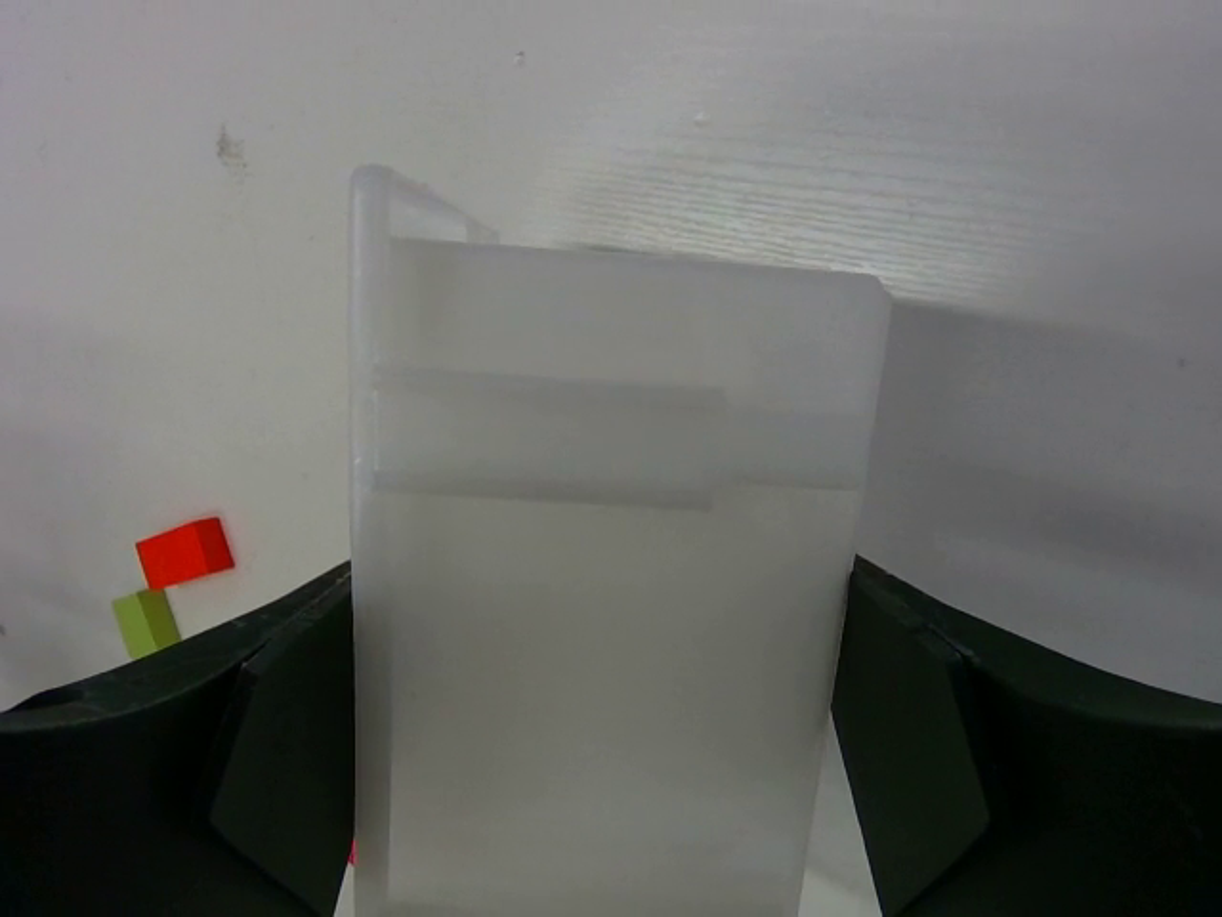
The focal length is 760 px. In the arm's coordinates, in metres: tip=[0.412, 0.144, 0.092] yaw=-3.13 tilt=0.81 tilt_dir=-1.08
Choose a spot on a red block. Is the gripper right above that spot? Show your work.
Red block: pixel (188, 553)
Where the gripper would land: (604, 560)
Gap right in the picture ≈ -0.252 m
Gap up in the picture ≈ -0.051 m
Picture right, in the arm's axes = (cos(yaw), sin(yaw)) = (cos(-3.13), sin(-3.13)) = (-1.000, -0.012)
Picture up, in the arm's axes = (-sin(yaw), cos(yaw)) = (0.012, -1.000)
Move = gap right * picture right + gap up * picture up = -0.252 * (-1.000, -0.012) + (-0.051) * (0.012, -1.000) = (0.251, 0.054) m
New position = tip + move = (0.412, 0.144) + (0.251, 0.054) = (0.663, 0.198) m
Distance to move = sqrt(0.251^2 + 0.054^2) = 0.257 m
Lined up (within 0.02 m)? 0.257 >= 0.02, so no
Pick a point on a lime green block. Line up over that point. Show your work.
Lime green block: pixel (142, 612)
Where the gripper would land: (604, 560)
Gap right in the picture ≈ -0.293 m
Gap up in the picture ≈ -0.087 m
Picture right, in the arm's axes = (cos(yaw), sin(yaw)) = (cos(-3.13), sin(-3.13)) = (-1.000, -0.012)
Picture up, in the arm's axes = (-sin(yaw), cos(yaw)) = (0.012, -1.000)
Move = gap right * picture right + gap up * picture up = -0.293 * (-1.000, -0.012) + (-0.087) * (0.012, -1.000) = (0.292, 0.091) m
New position = tip + move = (0.412, 0.144) + (0.292, 0.091) = (0.704, 0.235) m
Distance to move = sqrt(0.292^2 + 0.091^2) = 0.306 m
Lined up already (within 0.02 m)? 0.306 >= 0.02, so no
